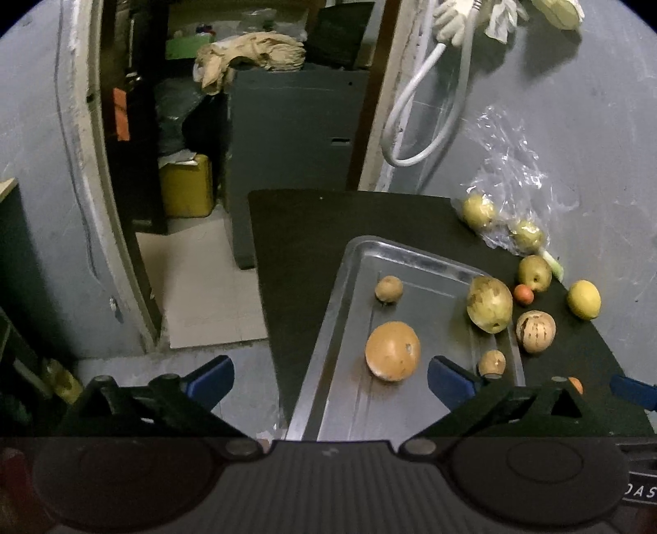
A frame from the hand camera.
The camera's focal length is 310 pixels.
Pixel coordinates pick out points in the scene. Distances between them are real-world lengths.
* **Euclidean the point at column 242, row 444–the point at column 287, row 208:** 378 millimetres
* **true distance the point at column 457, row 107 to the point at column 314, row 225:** 454 millimetres
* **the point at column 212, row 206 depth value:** 1568 millimetres
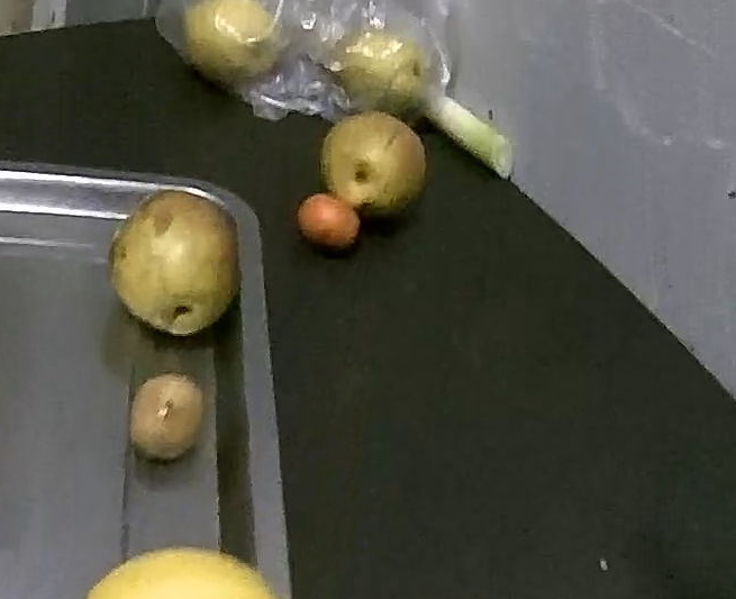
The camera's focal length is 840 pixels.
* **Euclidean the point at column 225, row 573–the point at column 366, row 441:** 127 millimetres
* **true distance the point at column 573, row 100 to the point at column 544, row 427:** 207 millimetres
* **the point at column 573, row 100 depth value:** 470 millimetres
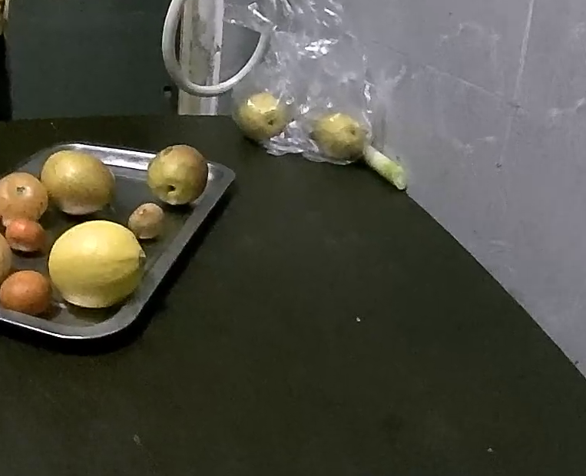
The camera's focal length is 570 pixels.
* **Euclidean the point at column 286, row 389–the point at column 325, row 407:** 25 millimetres
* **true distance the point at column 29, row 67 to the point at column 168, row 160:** 957 millimetres
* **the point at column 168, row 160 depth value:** 473 millimetres
